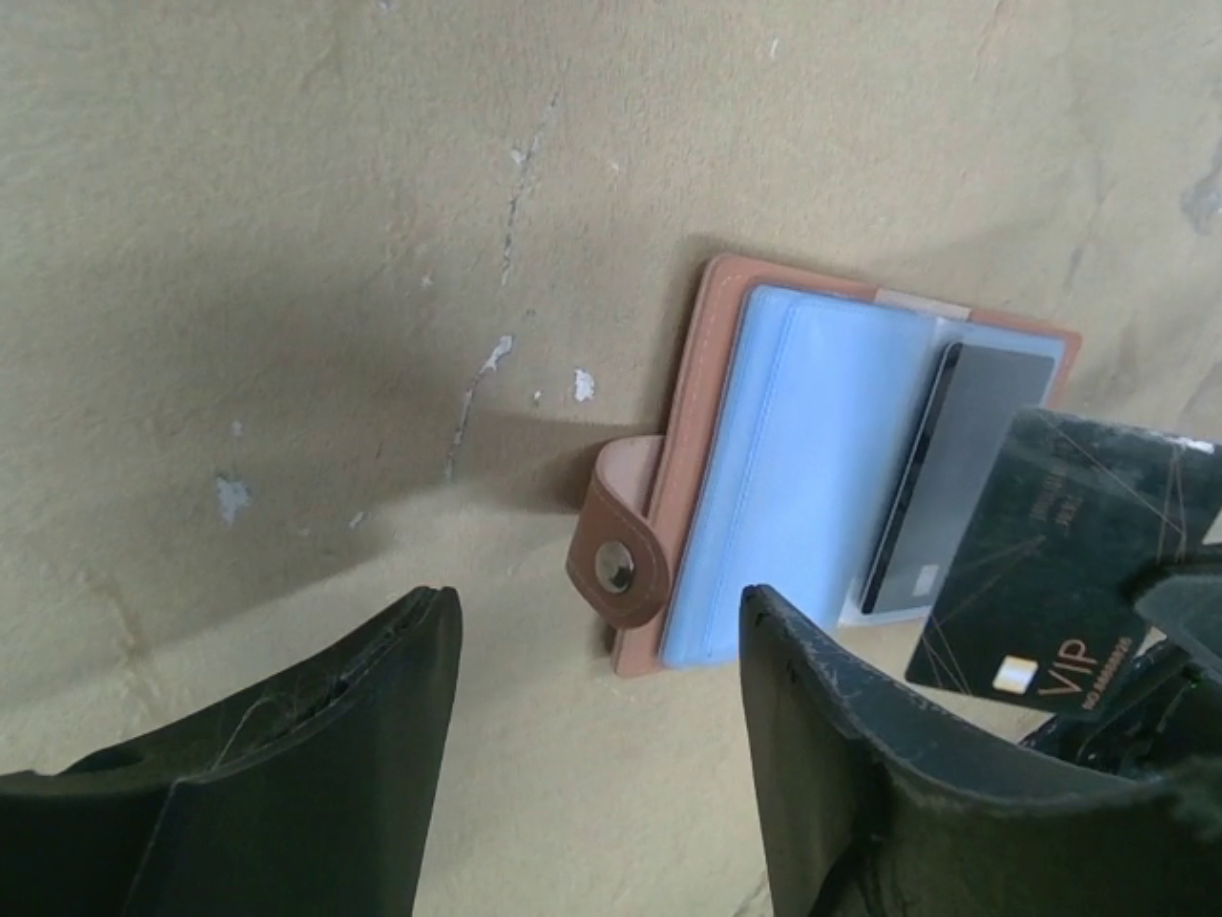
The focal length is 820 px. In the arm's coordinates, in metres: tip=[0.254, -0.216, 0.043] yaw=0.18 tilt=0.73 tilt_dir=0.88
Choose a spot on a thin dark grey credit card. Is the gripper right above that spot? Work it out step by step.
Thin dark grey credit card: pixel (1108, 491)
Where the gripper would land: (584, 594)
Offset right in the picture ~ 0.123 m
Offset up in the picture ~ 0.003 m
Picture right, in the arm's axes = (cos(yaw), sin(yaw)) = (cos(0.18), sin(0.18)) = (0.984, 0.179)
Picture up, in the arm's axes = (-sin(yaw), cos(yaw)) = (-0.179, 0.984)
Move = offset right * picture right + offset up * picture up = 0.123 * (0.984, 0.179) + 0.003 * (-0.179, 0.984) = (0.120, 0.025) m
Target = tip + move = (0.254, -0.216) + (0.120, 0.025) = (0.374, -0.191) m
Distance to move = sqrt(0.120**2 + 0.025**2) = 0.123 m
Lined up (within 0.02 m)? 0.123 >= 0.02, so no
